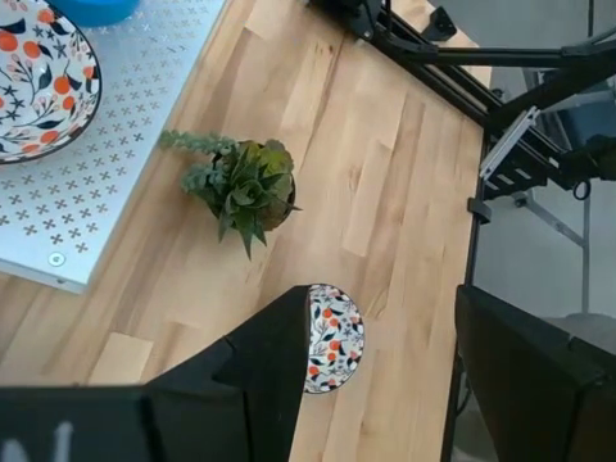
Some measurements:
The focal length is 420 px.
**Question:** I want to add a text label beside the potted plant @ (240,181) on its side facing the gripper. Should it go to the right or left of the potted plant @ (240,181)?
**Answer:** Right

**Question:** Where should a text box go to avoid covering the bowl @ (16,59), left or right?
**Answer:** Right

